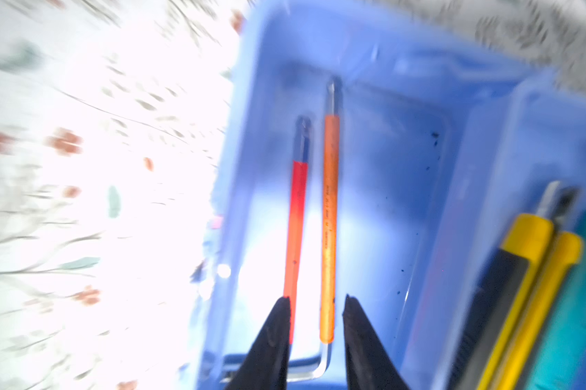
Which way, right or left, should the robot turn its wrist to bring the yellow utility knife at (526, 241) to the middle of the picture? right
If the picture were rotated 90 degrees to the left, would the red-sleeved hex key at (296, 226) sit above or below the teal utility knife at (580, 280)? below
If the arm is centered on the red-sleeved hex key at (296, 226) and needs to be centered on the yellow utility knife at (526, 241), does it move left or right in the camera view? right
A robot must reject the incorrect claim about distance to the camera. Which does it reject: the red-sleeved hex key at (296, 226) is nearer or the teal utility knife at (580, 280) is nearer? the red-sleeved hex key is nearer
Which gripper side, right or left, should face the teal utility knife at (580, 280) for a sideways push, as the camera sees it? right
